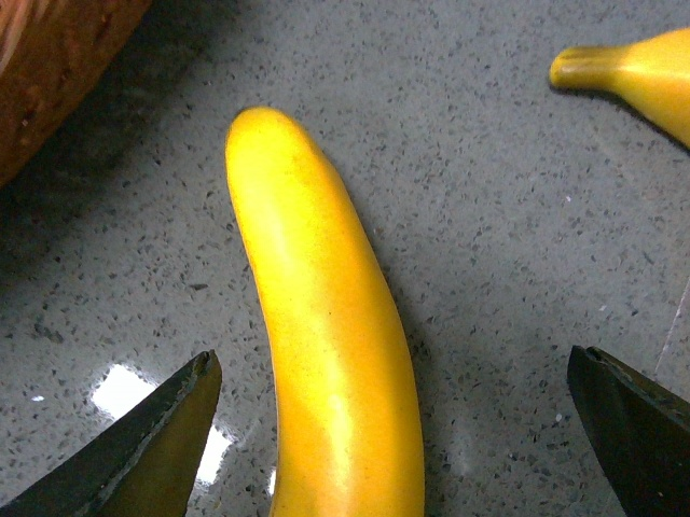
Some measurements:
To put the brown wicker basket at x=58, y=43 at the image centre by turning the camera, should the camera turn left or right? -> left
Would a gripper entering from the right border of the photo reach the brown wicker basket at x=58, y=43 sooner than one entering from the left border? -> no
